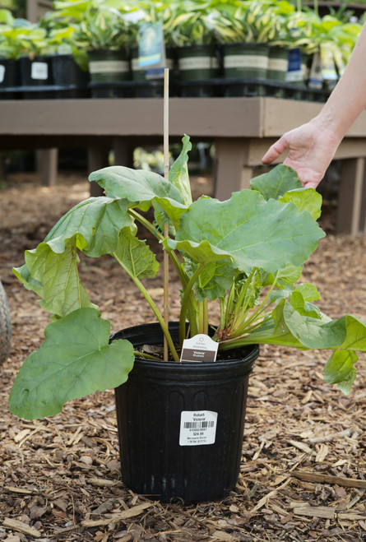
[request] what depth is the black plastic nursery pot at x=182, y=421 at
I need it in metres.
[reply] 1.540 m, roughly.
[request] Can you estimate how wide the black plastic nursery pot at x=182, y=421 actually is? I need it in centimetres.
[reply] roughly 20.5 cm
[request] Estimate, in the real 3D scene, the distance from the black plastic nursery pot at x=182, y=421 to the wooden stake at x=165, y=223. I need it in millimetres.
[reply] The distance is about 321 mm.
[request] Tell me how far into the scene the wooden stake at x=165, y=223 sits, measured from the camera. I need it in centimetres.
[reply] 153.6 cm.
